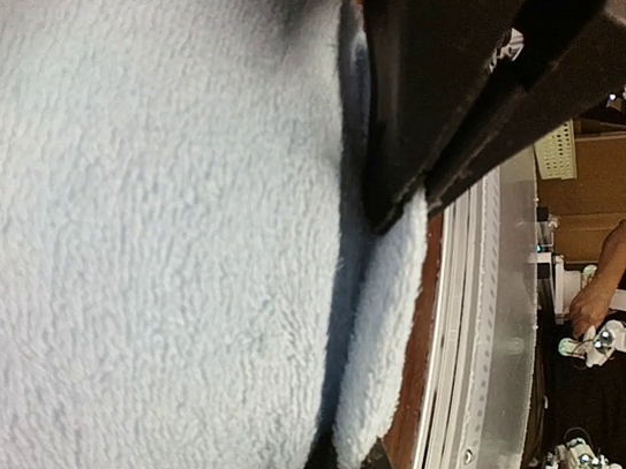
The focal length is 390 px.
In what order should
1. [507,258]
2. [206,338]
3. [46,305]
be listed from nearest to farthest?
1. [46,305]
2. [206,338]
3. [507,258]

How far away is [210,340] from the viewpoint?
2.44 inches

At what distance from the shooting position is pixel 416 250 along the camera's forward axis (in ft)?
0.30

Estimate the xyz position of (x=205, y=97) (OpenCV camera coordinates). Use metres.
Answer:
(-0.019, -0.024, 0.063)

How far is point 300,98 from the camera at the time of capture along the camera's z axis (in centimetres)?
8.4

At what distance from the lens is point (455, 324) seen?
20.1 centimetres

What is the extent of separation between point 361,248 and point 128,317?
0.206 ft

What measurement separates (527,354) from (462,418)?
0.35m

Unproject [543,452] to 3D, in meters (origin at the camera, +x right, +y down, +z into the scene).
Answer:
(0.528, 0.503, 0.686)

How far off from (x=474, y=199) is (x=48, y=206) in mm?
250

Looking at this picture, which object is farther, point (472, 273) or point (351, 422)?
point (472, 273)

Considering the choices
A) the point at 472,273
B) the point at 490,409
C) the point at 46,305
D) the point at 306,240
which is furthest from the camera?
the point at 490,409

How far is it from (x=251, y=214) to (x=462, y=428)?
20.1 centimetres

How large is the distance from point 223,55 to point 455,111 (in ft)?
0.14

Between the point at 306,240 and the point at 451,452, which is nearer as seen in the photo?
the point at 306,240

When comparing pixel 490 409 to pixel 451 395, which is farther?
pixel 490 409

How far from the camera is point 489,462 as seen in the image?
27.6 centimetres

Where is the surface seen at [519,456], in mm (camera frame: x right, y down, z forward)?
(315, 343, 470)

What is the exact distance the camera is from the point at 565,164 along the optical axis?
0.69m

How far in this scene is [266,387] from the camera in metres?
0.07

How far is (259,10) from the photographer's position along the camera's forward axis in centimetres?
7.3

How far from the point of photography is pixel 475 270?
0.23 meters

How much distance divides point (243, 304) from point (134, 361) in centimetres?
2.3
